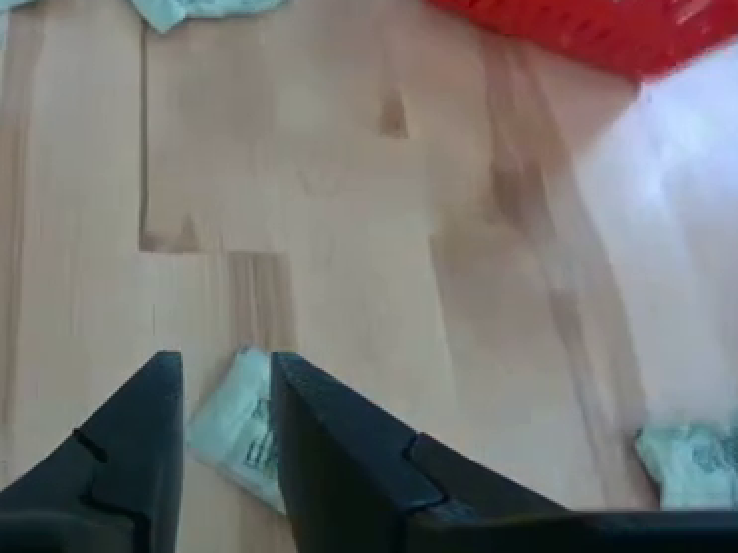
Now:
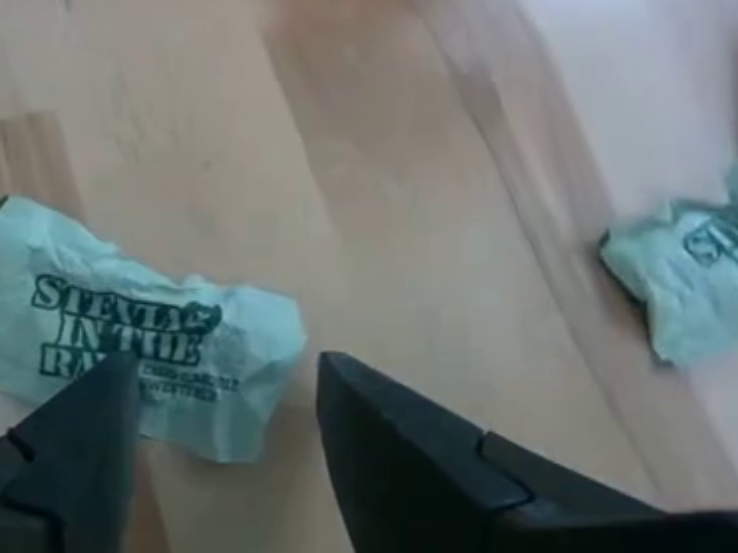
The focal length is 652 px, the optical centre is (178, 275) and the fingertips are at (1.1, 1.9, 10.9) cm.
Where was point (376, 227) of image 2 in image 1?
[483, 388]
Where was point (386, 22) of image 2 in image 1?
[511, 248]
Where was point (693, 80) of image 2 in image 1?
[718, 339]
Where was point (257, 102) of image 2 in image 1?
[418, 284]
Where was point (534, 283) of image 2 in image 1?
[584, 453]
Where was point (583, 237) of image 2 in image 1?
[623, 430]
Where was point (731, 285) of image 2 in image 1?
[722, 491]
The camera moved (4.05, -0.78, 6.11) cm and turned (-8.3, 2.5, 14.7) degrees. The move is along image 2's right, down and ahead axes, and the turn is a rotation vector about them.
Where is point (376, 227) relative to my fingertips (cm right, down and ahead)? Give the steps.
In image 1: (483, 388)
Lens distortion: small
With the camera's turn undone = (483, 388) rotated by (8.3, -2.5, -14.7) degrees = (454, 217)
Parallax in x = 454 - 376 = 78 px
Pixels from centre = 454 - 178 = 276 px
Depth = (focal length * move right - pixels from centre * move ahead) / parallax = (652 * 4.05 - 276 * 6.11) / 78 = (2640.6 - 1686.36) / 78 = 954.24 / 78 = 12.2 cm
Right of the camera = (x - centre x) * depth / focal length = (376 - 178) * 12.2 / 652 = 3.7 cm
Down from the camera = (y - centre y) * depth / focal length = (227 - 275) * 12.2 / 652 = -0.9 cm
Offset = (right, down, depth) - fingertips = (3.7, -0.9, 12.2) - (1.1, 1.9, 10.9) = (2.6, -2.8, 1.3) cm
Between the fingers? no
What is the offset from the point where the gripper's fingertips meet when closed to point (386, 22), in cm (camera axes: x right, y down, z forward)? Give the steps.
In image 1: (511, 248)
Lens distortion: small
With the camera's turn undone = (511, 248) rotated by (8.3, -2.5, -14.7) degrees = (454, 74)
Parallax in x = 454 - 386 = 68 px
Pixels from centre = 454 - 178 = 276 px
Depth = (focal length * move right - pixels from centre * move ahead) / parallax = (652 * 4.05 - 276 * 6.11) / 68 = (2640.6 - 1686.36) / 68 = 954.24 / 68 = 14.0 cm
Right of the camera = (x - centre x) * depth / focal length = (386 - 178) * 14.0 / 652 = 4.5 cm
Down from the camera = (y - centre y) * depth / focal length = (22 - 275) * 14.0 / 652 = -5.4 cm
Offset = (right, down, depth) - fingertips = (4.5, -5.4, 14.0) - (1.1, 1.9, 10.9) = (3.4, -7.3, 3.1) cm
Between the fingers? no
